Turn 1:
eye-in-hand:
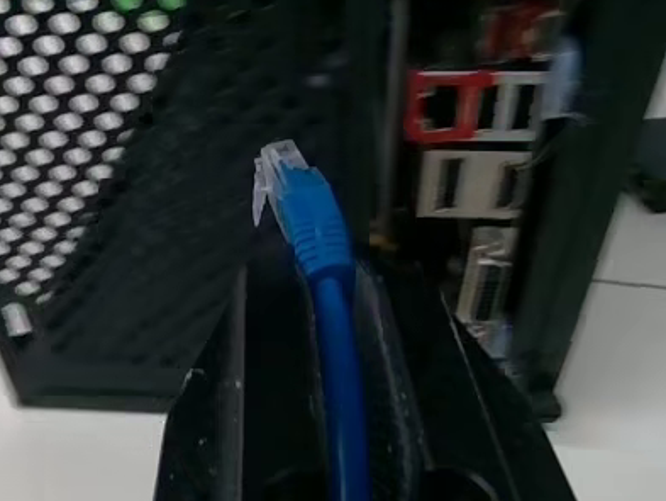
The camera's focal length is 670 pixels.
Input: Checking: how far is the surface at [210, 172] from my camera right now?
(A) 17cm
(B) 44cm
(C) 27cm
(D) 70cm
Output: A
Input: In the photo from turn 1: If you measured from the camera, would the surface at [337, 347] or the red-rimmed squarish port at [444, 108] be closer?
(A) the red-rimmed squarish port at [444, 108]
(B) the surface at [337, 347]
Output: B
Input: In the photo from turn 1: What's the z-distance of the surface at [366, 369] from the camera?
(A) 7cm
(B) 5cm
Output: A
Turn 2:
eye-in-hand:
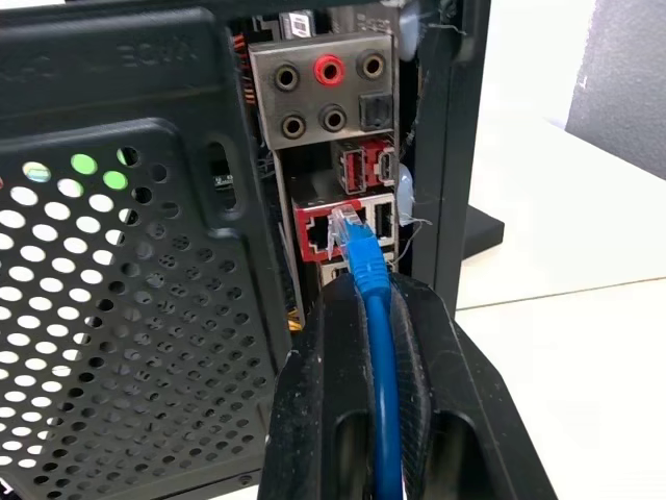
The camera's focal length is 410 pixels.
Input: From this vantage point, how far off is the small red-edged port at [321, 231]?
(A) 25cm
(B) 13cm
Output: B
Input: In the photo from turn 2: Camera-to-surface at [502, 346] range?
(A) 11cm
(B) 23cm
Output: B
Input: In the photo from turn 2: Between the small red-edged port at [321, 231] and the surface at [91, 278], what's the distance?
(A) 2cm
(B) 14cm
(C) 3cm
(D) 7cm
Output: D
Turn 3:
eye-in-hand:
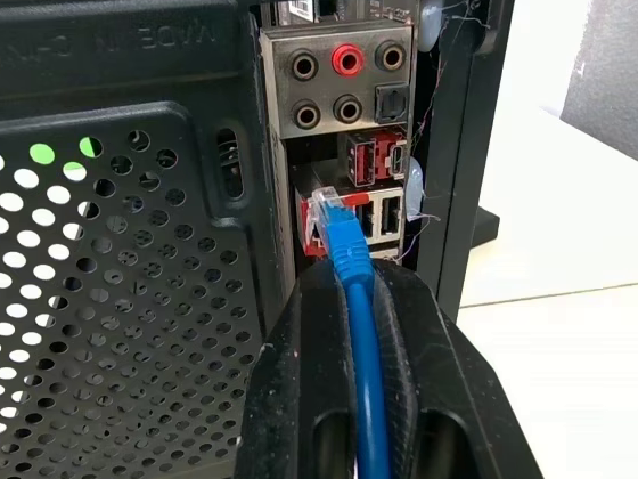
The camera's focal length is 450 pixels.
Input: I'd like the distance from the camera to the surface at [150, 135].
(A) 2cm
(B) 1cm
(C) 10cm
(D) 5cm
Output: C
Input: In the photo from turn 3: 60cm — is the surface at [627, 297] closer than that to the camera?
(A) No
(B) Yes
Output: B
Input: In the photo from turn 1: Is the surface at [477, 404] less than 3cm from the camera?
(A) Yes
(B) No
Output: B
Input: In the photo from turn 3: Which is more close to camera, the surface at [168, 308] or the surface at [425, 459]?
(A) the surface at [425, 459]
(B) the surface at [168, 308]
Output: A
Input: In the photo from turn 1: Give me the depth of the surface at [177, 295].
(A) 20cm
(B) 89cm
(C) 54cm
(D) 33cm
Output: A
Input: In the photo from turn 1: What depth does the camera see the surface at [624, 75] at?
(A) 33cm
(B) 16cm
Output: B
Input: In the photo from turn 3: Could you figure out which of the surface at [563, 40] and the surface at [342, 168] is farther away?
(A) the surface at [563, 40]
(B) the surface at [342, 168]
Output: A
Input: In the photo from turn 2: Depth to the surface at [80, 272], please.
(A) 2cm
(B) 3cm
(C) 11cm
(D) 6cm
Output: C
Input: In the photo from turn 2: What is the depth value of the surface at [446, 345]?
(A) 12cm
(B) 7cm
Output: B
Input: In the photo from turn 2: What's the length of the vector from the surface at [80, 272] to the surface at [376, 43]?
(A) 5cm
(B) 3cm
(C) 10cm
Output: C
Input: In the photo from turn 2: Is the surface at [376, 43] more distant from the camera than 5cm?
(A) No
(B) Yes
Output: B
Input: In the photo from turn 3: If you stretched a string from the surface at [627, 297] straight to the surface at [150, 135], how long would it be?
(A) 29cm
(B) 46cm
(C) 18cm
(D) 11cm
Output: A
